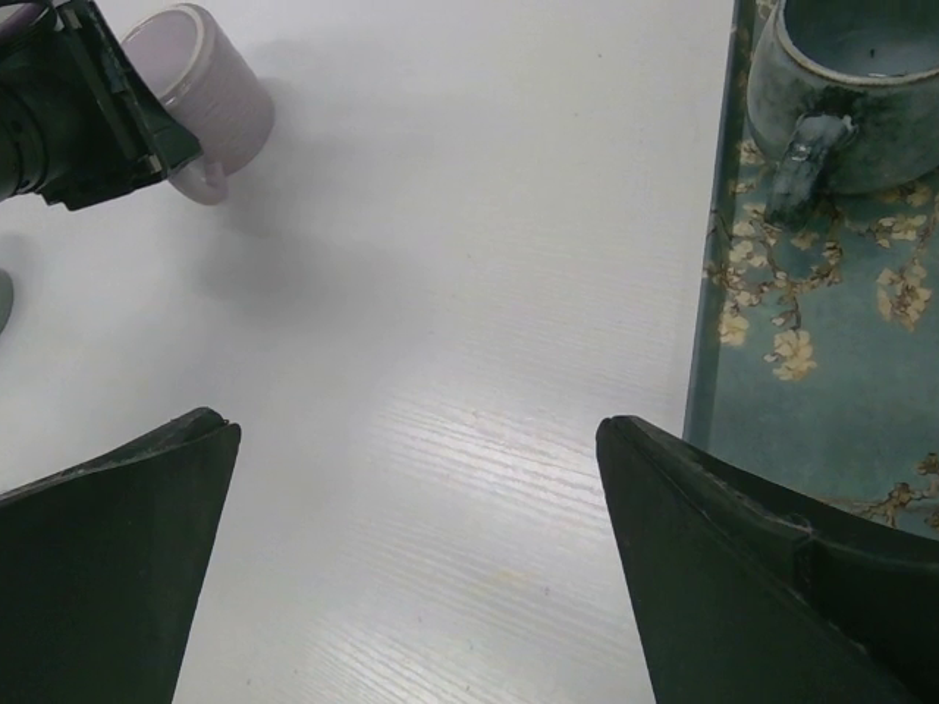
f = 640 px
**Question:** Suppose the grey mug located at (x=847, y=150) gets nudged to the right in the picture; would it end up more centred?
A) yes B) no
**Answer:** B

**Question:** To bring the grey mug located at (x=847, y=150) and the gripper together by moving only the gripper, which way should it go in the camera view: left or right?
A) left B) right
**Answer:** B

